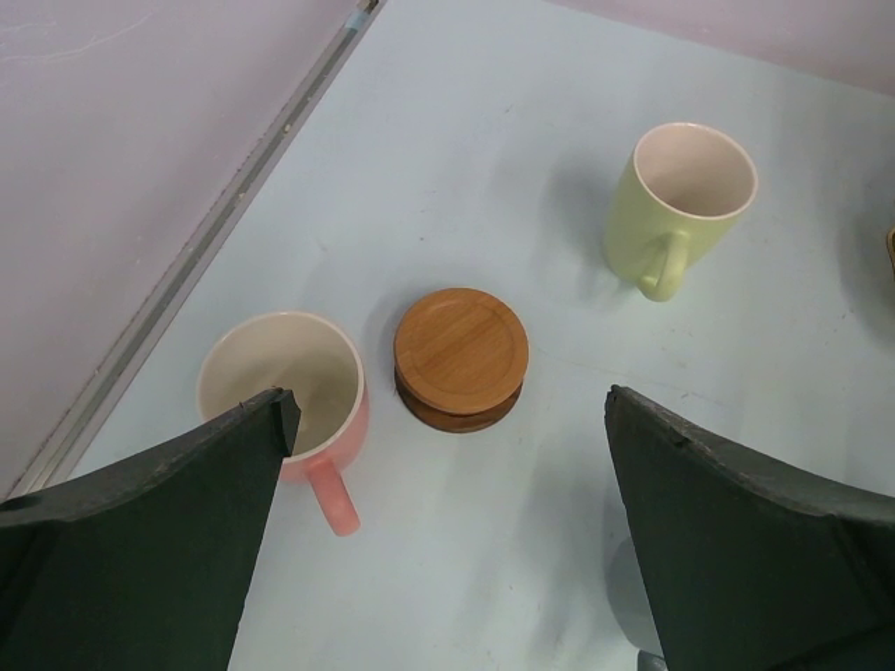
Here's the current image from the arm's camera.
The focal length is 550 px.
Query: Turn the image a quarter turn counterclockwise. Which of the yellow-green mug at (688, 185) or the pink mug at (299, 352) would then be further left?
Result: the yellow-green mug
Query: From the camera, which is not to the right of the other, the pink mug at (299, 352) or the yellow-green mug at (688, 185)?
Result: the pink mug
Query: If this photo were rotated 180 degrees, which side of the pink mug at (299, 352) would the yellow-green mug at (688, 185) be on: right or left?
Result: left
